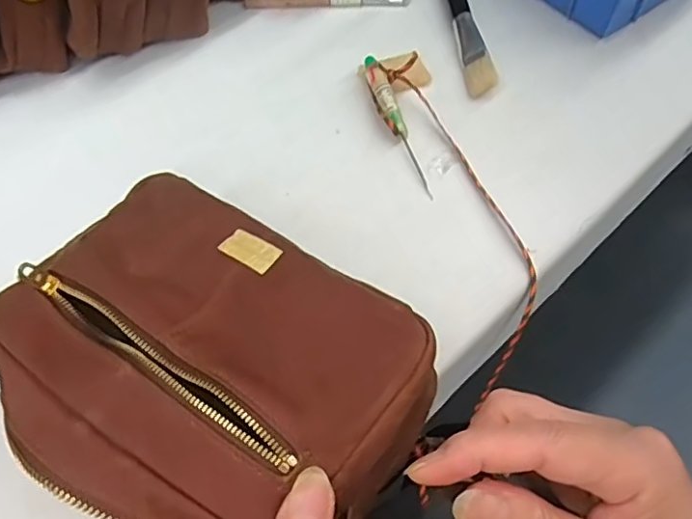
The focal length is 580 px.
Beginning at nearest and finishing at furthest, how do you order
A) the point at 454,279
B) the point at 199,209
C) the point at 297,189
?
the point at 199,209 → the point at 454,279 → the point at 297,189

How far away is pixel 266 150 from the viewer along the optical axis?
1.307ft

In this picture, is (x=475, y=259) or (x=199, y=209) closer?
(x=199, y=209)

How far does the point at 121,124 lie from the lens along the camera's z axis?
0.435 m

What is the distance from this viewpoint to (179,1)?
426 millimetres

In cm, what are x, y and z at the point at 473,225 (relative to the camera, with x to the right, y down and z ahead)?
(7.8, -2.1, 35.6)

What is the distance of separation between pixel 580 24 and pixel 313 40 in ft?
0.684

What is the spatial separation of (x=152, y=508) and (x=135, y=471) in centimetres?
1.5

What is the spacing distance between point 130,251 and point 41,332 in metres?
0.051

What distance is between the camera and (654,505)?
0.187 m

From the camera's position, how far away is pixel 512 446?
19.1cm

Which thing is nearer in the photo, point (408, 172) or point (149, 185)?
point (149, 185)

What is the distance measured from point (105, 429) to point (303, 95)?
0.278 m

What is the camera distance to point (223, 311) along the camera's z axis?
25.2cm

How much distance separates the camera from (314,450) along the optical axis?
219 mm

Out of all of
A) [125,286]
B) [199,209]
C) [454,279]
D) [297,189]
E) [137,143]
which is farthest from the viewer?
[137,143]

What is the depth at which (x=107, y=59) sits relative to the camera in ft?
1.480

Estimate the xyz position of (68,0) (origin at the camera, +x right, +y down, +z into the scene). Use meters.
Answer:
(-0.185, -0.173, 0.397)

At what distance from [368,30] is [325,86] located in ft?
0.226

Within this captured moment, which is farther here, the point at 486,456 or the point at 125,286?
the point at 125,286

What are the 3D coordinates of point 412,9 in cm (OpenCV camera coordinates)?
(5.3, -19.9, 46.3)

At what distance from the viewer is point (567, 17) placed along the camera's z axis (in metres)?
0.454

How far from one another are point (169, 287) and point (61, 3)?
25.5 centimetres
